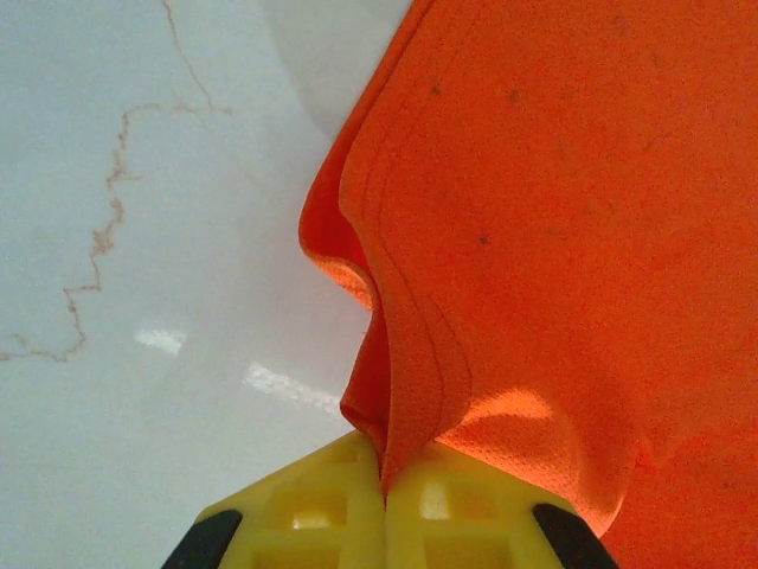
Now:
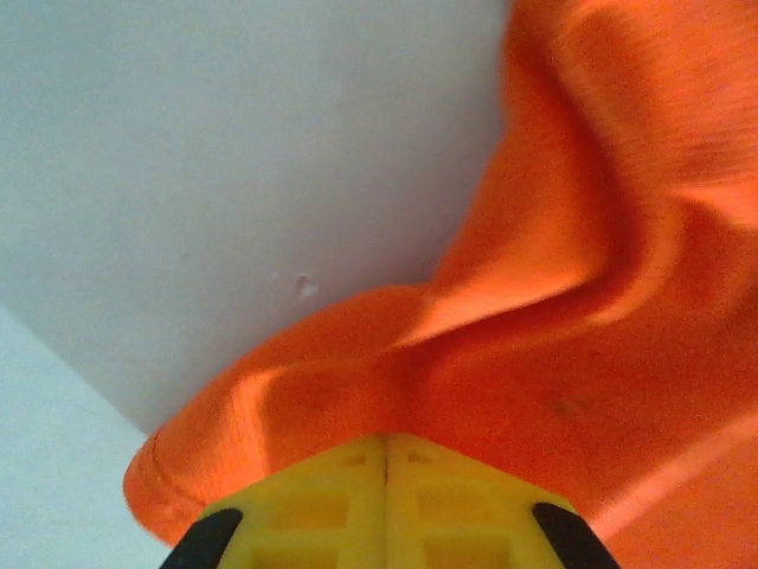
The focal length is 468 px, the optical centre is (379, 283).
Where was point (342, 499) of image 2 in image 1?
on the gripper
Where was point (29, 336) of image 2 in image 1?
hidden
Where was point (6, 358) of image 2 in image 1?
hidden
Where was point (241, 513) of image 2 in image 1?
on the gripper
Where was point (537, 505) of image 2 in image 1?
on the gripper
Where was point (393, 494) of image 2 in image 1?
on the gripper
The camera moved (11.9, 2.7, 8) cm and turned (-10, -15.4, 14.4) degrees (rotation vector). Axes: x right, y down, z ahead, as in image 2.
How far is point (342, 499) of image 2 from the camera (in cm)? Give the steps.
Match in image 1: it moves with the camera, so can't triangulate
Depth ≈ 7.1 cm
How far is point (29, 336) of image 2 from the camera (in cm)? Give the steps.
Match in image 1: hidden, so can't triangulate
Depth ≈ 10.9 cm
